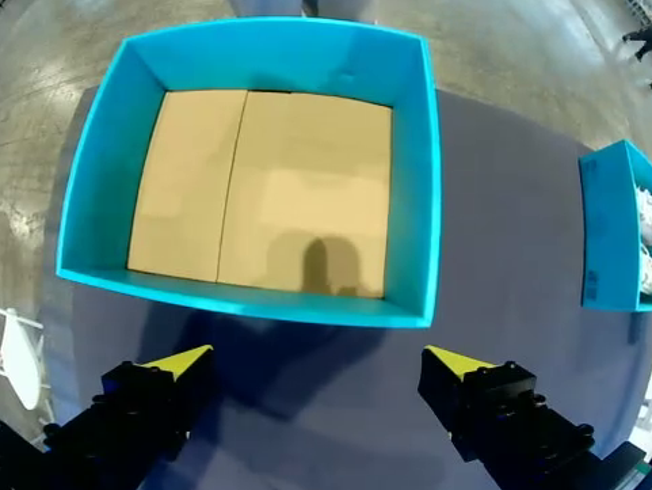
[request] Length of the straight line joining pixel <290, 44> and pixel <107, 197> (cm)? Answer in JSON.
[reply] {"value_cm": 29.0}
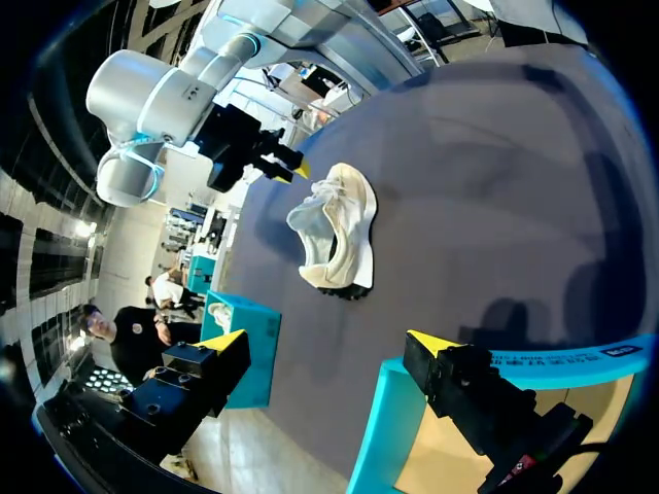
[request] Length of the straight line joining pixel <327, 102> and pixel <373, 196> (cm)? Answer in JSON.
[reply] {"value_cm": 229.7}
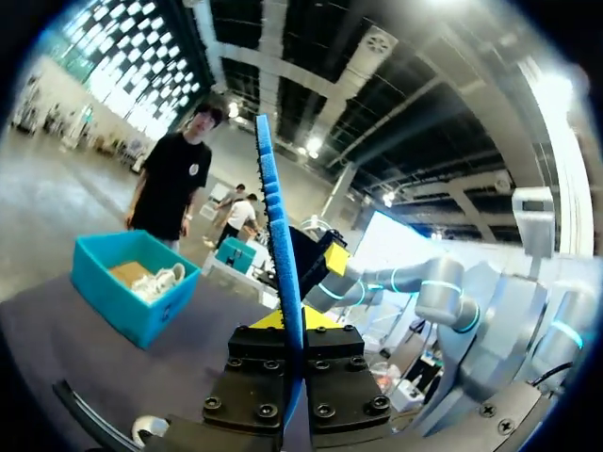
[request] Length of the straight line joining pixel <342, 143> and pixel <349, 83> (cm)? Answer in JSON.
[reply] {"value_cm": 279.4}
